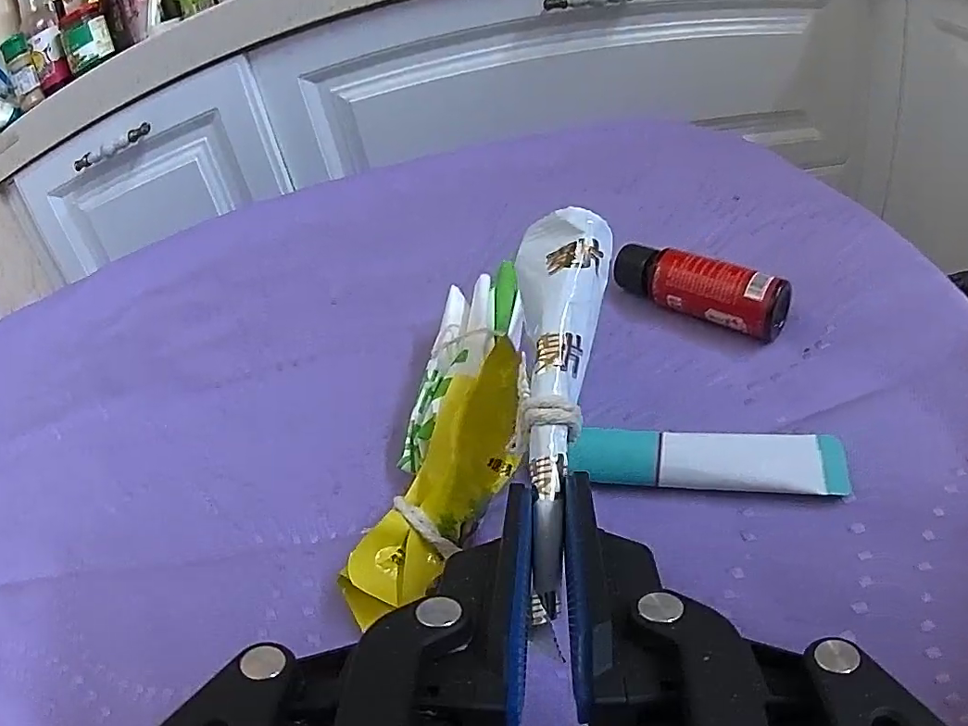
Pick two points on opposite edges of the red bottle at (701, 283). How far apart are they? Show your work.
Real span ≈ 2.4 cm
Opposite edges: (692, 317), (710, 257)
Apparent span = sqrt((710 - 692)^2 + (317 - 257)^2) = 63 px
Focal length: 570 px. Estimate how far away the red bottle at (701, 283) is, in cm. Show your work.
Depth = focal length * real span / apparent span = 570 * 2.4 / 63 = 21.7 cm
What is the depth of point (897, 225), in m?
0.721
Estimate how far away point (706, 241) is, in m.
0.256
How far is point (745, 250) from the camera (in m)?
0.247
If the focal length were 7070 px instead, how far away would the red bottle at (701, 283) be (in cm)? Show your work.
Depth = focal length * real span / apparent span = 7070 * 2.4 / 63 = 269.3 cm
